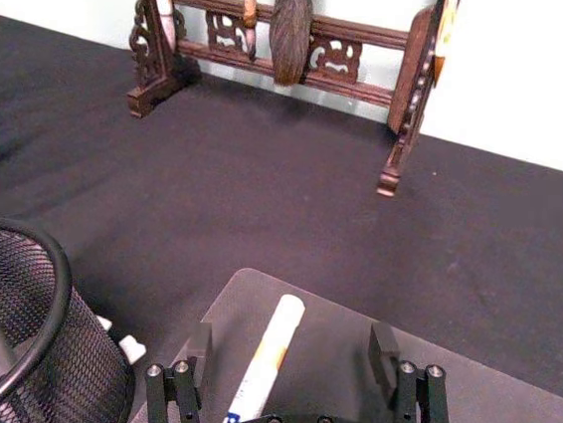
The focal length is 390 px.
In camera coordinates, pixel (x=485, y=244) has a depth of 27.5 cm.
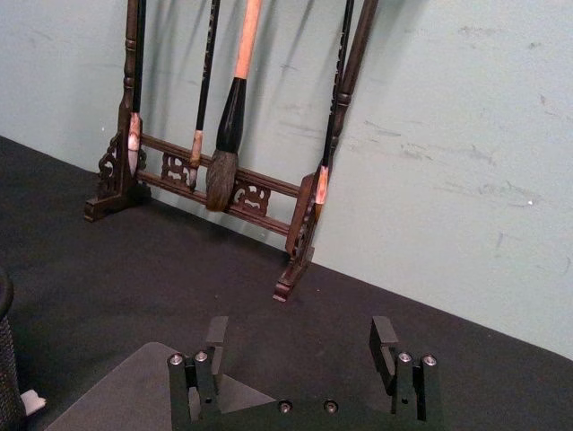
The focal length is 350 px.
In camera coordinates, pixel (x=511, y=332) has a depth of 37.7 cm.
